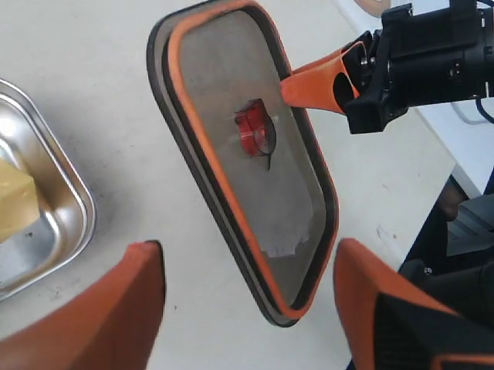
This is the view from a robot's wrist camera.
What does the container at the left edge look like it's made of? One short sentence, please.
It looks like it is made of shiny metal.

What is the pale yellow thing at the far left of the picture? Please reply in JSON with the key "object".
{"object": "pale yellow block"}

L/R offset to the cheese seen at column 16, row 202 from the tips?
left by 6.2 in

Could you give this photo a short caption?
Robot grippers around a tilted grey board

How far in front of the end effector tip, along its axis, is the cheese seen at column 16, row 202?
5.4 in

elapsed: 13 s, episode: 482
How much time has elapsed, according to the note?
13 s

